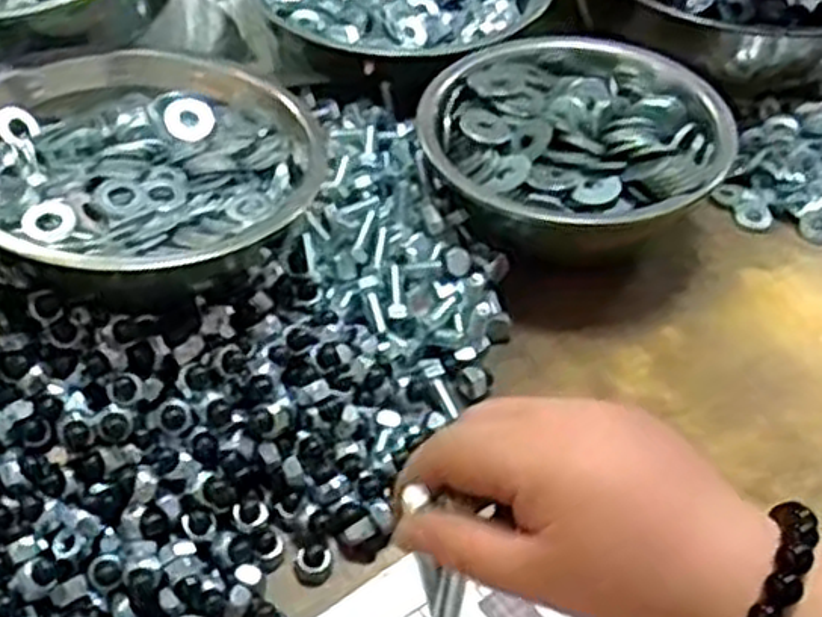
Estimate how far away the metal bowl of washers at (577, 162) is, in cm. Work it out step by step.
Endpoints: (417, 139), (738, 139)
Actual size ≈ 19.2 cm
Size in pixels = 738 - 417 = 321 px
Focal length ≈ 990 px
Depth = focal length * actual size / size in pixels = 990 * 19.2 / 321 = 59.2 cm
